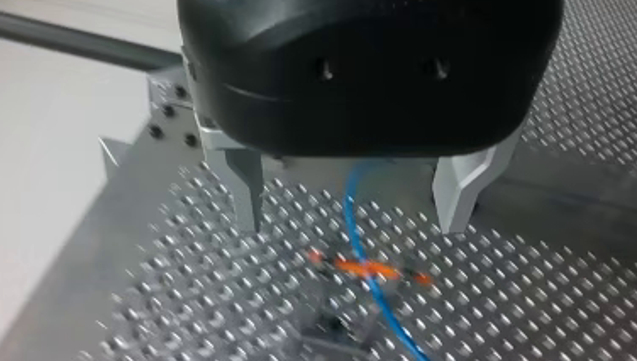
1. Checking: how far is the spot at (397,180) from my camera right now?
Roughly 44.0 centimeters from the viewpoint.
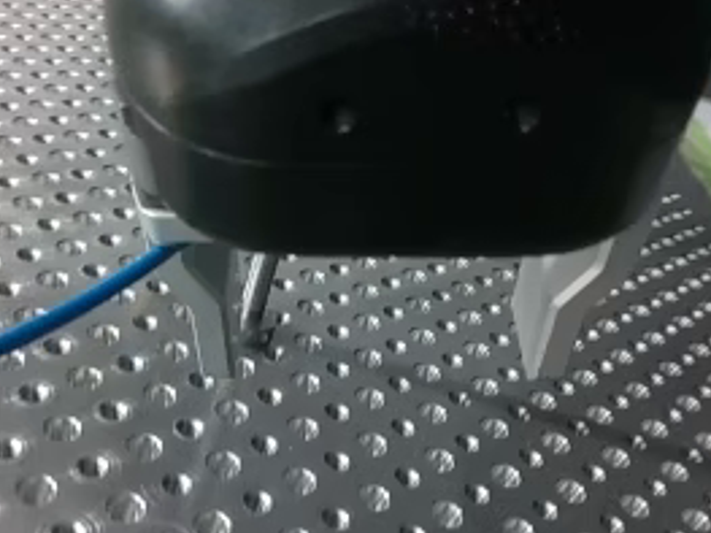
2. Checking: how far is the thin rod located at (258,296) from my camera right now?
Roughly 24.5 centimeters from the viewpoint.
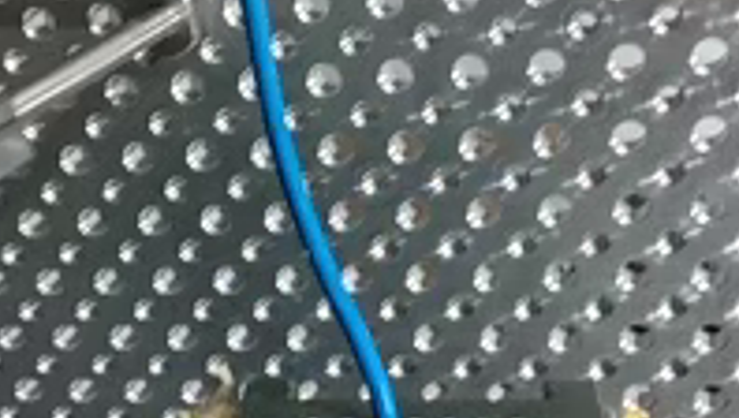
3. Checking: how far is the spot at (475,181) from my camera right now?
Roughly 30.8 centimeters from the viewpoint.
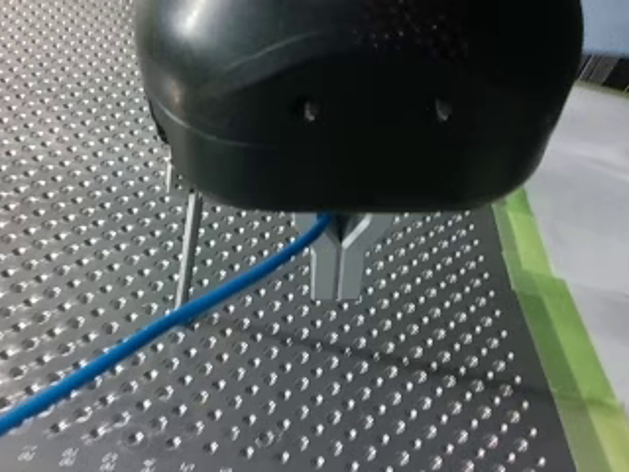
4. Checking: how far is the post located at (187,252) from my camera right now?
Roughly 34.0 centimeters from the viewpoint.
